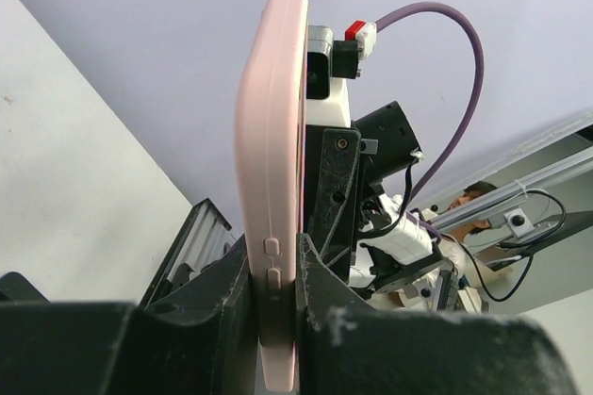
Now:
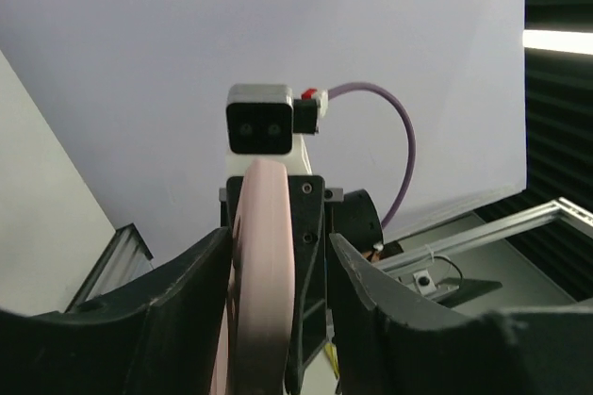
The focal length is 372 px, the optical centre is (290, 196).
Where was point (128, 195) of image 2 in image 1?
[199, 172]
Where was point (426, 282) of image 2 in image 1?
[521, 221]
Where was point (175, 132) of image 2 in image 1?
[230, 103]
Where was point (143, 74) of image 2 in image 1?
[190, 52]
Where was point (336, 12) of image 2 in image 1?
out of view
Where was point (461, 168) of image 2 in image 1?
[552, 85]
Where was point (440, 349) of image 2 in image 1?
on the gripper
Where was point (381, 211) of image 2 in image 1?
[459, 151]
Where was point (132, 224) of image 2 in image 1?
[208, 199]
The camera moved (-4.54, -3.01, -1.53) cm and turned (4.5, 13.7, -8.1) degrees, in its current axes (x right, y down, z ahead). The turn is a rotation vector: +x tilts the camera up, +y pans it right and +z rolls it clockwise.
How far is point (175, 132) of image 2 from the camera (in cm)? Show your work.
In image 1: (230, 103)
Lens distortion: small
Without the rotation = (230, 103) rotated by (-4.5, -13.7, 8.1) degrees = (148, 114)
Shift in x = 148 - 175 = -27 px
Pixels from centre = 148 - 290 = -142 px
Depth = (focal length * move right - pixels from centre * move ahead) / shift = (372 * (-4.54) - (-142) * (-1.53)) / (-27) = (-1688.88 - 217.26) / (-27) = -1906.14 / (-27) = 70.6 cm
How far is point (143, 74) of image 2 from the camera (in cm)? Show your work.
In image 1: (190, 52)
Lens distortion: small
Without the rotation = (190, 52) rotated by (-4.5, -13.7, 8.1) degrees = (113, 53)
Shift in x = 113 - 143 = -30 px
Pixels from centre = 113 - 290 = -177 px
Depth = (focal length * move right - pixels from centre * move ahead) / shift = (372 * (-4.54) - (-177) * (-1.53)) / (-30) = (-1688.88 - 270.81) / (-30) = -1959.69 / (-30) = 65.3 cm
